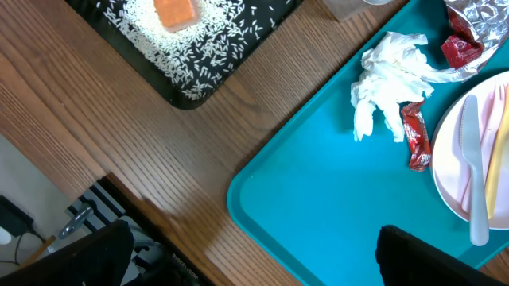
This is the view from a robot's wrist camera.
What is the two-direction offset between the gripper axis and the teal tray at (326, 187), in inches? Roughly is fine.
right 3 in and down 5 in
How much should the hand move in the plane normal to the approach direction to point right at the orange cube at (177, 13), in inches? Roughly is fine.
left 3 in and up 3 in
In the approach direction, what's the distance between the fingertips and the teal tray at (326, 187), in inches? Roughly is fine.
8 in
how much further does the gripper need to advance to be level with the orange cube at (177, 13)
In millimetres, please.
221 mm
